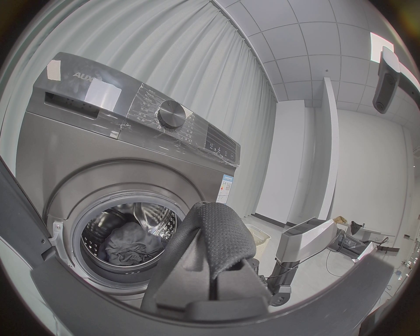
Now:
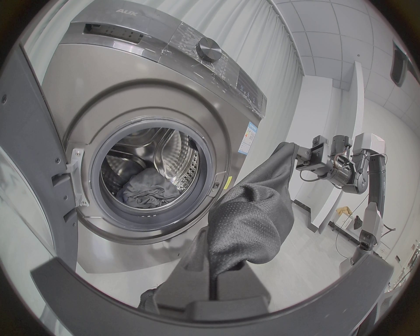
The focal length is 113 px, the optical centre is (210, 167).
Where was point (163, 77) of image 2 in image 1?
[126, 154]
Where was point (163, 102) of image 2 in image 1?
[130, 177]
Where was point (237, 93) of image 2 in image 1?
[207, 152]
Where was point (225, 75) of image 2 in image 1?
[192, 138]
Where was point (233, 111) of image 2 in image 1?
[204, 171]
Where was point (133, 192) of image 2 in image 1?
[115, 248]
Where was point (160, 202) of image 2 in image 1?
[143, 257]
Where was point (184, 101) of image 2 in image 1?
[152, 173]
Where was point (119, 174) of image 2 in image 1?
[100, 226]
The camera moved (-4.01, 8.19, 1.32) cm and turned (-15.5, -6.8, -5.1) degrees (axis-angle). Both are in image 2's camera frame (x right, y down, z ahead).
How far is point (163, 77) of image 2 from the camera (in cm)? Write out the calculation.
Match in image 1: (126, 154)
Lens distortion: too large to triangulate
Estimated depth ≈ 16.6 cm
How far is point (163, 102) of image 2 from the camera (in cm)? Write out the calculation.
Match in image 1: (130, 177)
Lens distortion: too large to triangulate
Estimated depth ≈ 19.8 cm
